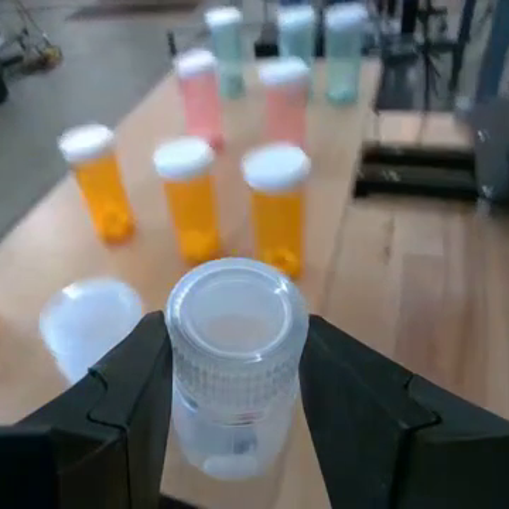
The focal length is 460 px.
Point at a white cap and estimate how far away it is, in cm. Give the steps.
Position in the image: (275, 163)
Opposite edges: (242, 167), (310, 167)
Apparent size = 310 − 242 = 68 px
Real size ≈ 2.8 cm
Distance from the camera = focal length × real size ÷ apparent size = 460 × 2.8 ÷ 68 = 18.9 cm
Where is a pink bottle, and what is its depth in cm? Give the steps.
Position in the image: (284, 75)
Opposite edges: (266, 102), (306, 102)
Apparent size = 306 − 266 = 40 px
Real size ≈ 2.4 cm
Distance from the camera = focal length × real size ÷ apparent size = 460 × 2.4 ÷ 40 = 27.6 cm
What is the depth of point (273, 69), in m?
0.267
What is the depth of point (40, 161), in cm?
253.7
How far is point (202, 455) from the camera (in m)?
0.126
